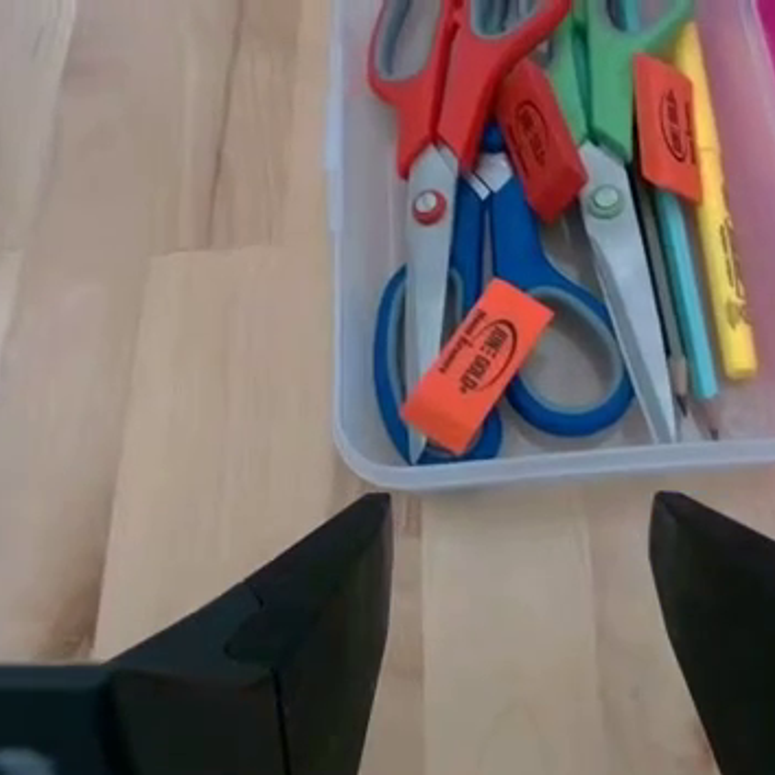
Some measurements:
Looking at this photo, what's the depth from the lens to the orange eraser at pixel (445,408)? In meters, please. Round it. 0.19 m
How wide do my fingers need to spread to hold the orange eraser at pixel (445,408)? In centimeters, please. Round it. 2 cm
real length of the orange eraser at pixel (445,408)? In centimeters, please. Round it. 5 cm
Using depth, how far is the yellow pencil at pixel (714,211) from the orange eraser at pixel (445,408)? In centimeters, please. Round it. 11 cm
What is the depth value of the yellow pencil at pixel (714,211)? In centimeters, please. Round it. 22 cm
